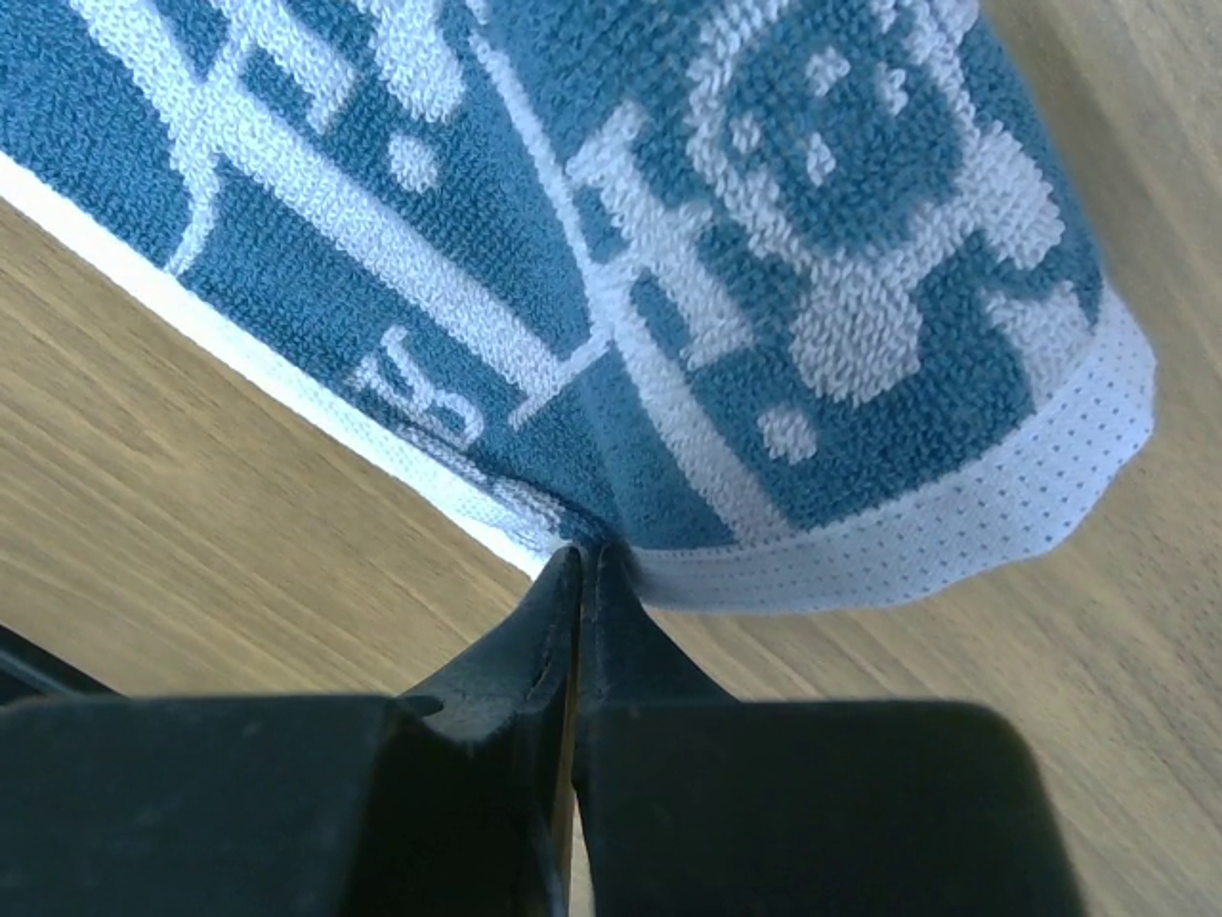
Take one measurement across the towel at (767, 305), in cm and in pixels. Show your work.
Real span ~ 15.4 cm
Edges: (147, 305), (1123, 305)
Span in the image = 1123 - 147 = 976 px
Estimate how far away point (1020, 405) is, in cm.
10.3
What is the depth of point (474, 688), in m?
0.079
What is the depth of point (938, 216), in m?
0.092
